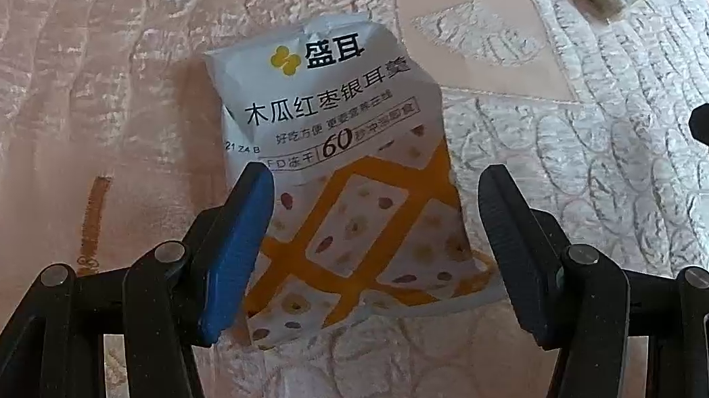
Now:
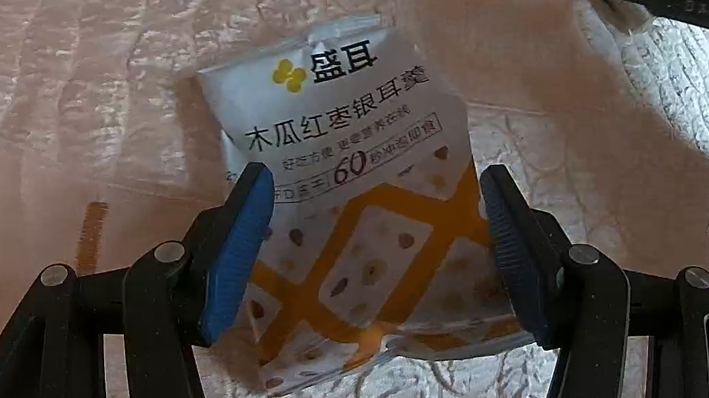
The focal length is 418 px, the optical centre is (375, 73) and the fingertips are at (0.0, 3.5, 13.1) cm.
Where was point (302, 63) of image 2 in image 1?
[298, 50]
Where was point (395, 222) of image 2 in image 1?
[376, 188]
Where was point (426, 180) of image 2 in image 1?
[404, 152]
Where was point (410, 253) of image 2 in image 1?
[388, 213]
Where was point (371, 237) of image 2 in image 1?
[354, 200]
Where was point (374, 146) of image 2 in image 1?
[359, 125]
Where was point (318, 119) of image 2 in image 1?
[310, 100]
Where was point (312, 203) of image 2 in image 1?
[302, 173]
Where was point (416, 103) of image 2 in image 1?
[398, 89]
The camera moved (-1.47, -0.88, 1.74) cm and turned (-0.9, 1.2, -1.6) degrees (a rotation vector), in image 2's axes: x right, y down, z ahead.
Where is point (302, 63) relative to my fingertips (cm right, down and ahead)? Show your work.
Match in image 1: (298, 50)
Lens distortion: small
Corrected for the turn = (298, 50) rotated by (0.9, -1.2, 1.6) degrees = (290, 41)
Disparity in y = 41 - 63 = -22 px
Pixels from centre = 41 - 73 = -32 px
Depth = (focal length * move down - pixels from centre * move ahead) / disparity = (418 * (-0.88) - (-32) * 1.74) / (-22) = (-367.84 - (-55.68)) / (-22) = -312.16 / (-22) = 14.2 cm
Right of the camera = (x - centre x) * depth / focal length = (302 - 375) * 14.2 / 418 = -2.5 cm
Down from the camera = (y - centre y) * depth / focal length = (63 - 73) * 14.2 / 418 = -0.3 cm
From the fingertips = (right, down, depth) - fingertips = (-2.5, -0.3, 14.2) - (0.0, 3.5, 13.1) = (-2.5, -3.8, 1.1) cm
If I closed now, would that point be between the fingertips? no
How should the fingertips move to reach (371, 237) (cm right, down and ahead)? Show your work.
Match in image 1: (354, 200)
Lens distortion: too large to triangulate
Estimated depth ~ 11.7 cm
Right of the camera ~ -0.1 cm
Down from the camera ~ 4.9 cm
From the fingertips = (right, down, depth) - fingertips = (-0.1, 4.9, 11.7) - (0.0, 3.5, 13.1) = (-0.1, 1.4, -1.4) cm
If I closed now, would that point be between the fingertips? yes
